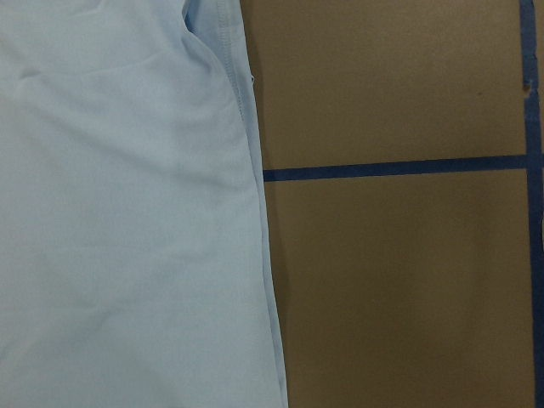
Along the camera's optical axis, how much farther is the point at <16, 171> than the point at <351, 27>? 0.071 metres
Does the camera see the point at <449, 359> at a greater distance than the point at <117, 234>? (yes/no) no
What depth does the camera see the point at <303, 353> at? 0.316 metres
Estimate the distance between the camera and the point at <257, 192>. 0.325 metres
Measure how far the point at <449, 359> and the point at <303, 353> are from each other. 0.109 metres
